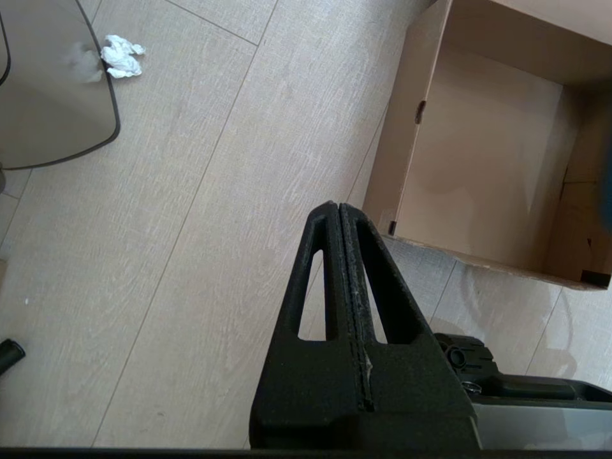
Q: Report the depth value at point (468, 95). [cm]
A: around 67.0 cm
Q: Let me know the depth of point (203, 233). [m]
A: around 0.615 m
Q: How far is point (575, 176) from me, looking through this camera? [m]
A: around 0.696 m
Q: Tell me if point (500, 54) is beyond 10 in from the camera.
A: yes
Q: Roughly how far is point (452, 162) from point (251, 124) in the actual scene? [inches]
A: around 12.8 in
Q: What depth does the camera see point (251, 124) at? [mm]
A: around 616 mm
